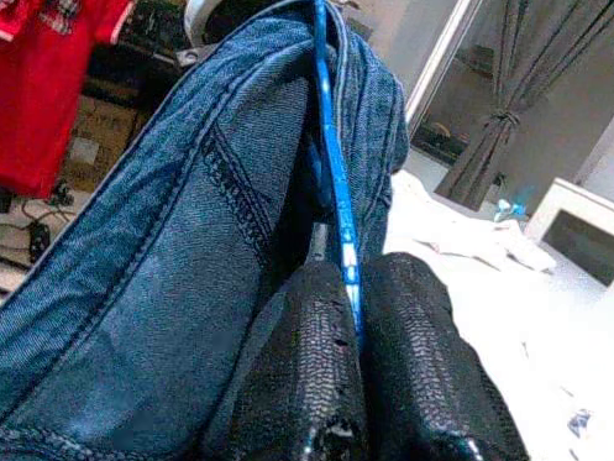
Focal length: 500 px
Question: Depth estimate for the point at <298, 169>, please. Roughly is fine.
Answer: 16 centimeters from the camera.

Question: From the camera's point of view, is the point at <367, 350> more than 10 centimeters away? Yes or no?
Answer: no

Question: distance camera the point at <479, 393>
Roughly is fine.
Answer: About 6 centimeters from the camera.

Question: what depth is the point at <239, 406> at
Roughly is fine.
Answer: I'd estimate 6 centimeters.

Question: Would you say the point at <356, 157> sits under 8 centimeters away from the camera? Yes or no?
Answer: no

